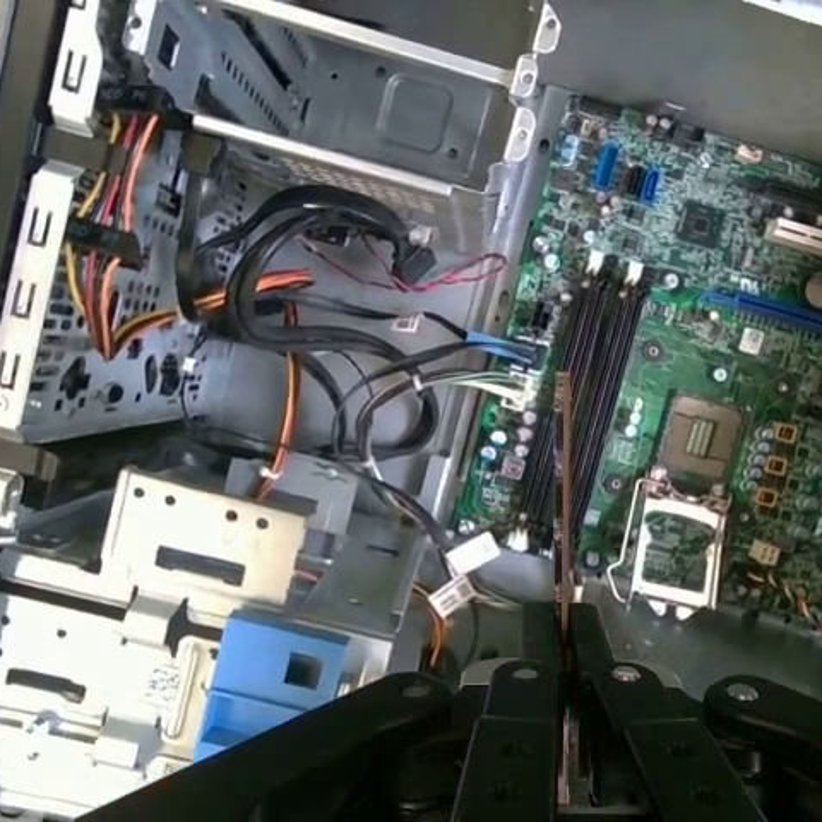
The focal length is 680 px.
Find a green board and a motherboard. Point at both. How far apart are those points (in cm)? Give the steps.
Green board: pixel (754, 363), depth ≈ 36.8 cm
Motherboard: pixel (745, 307), depth ≈ 35.9 cm
Difference in the image plane ≈ 3.0 cm
Depth difference = 36.8 - 35.9 = 0.9 cm
Distance = sqrt(difference in the image plane^2 + depth difference^2) = sqrt(3.0^2 + 0.9^2) = 3.1 cm
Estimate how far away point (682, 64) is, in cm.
30.0
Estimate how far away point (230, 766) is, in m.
0.086
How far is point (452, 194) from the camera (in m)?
0.232
